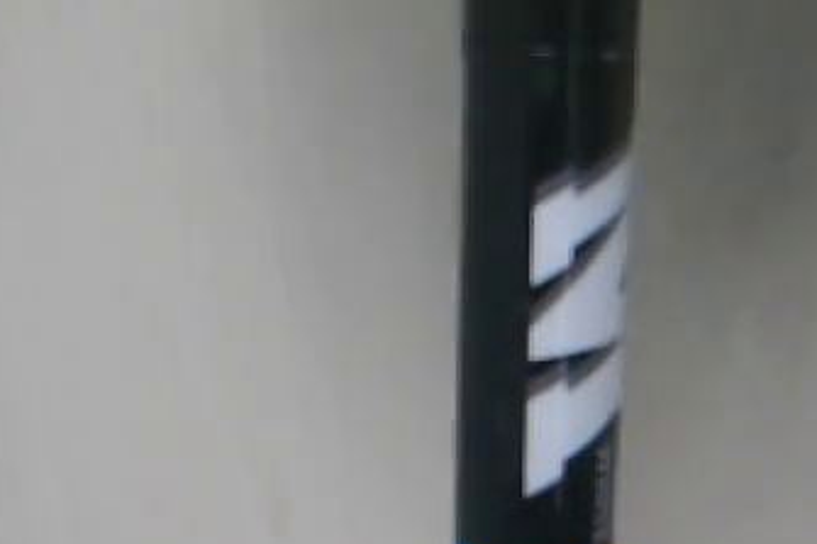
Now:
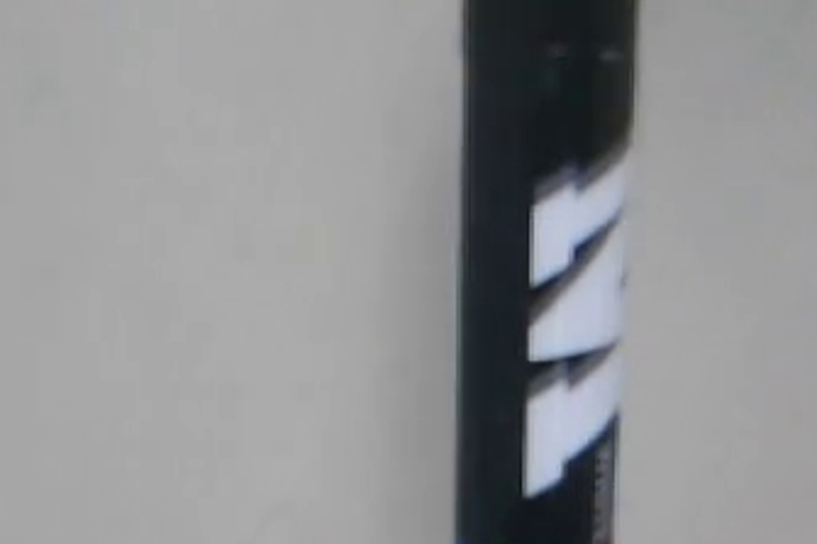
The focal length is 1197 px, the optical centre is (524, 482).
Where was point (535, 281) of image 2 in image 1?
moved
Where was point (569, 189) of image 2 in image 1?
moved
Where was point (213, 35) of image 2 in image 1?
out of view
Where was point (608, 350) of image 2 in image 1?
moved
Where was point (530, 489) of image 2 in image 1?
moved
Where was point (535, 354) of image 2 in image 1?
moved
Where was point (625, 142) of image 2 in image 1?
moved
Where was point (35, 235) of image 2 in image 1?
out of view
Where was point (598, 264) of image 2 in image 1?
moved
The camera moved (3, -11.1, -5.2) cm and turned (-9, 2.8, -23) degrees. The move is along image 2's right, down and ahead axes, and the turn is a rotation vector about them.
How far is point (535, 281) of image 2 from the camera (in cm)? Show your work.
In image 1: it moved, so can't triangulate
Depth by eye: about 9.1 cm
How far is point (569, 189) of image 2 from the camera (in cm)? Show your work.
In image 1: it moved, so can't triangulate
Depth by eye: about 9.0 cm
